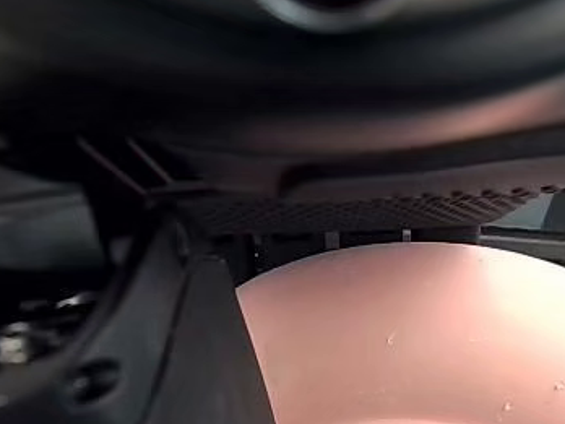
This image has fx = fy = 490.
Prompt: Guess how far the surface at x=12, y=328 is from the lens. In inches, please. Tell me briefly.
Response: It's about 2.3 inches away.

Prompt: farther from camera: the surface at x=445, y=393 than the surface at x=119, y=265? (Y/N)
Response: Y

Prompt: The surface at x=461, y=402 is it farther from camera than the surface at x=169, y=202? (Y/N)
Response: Y

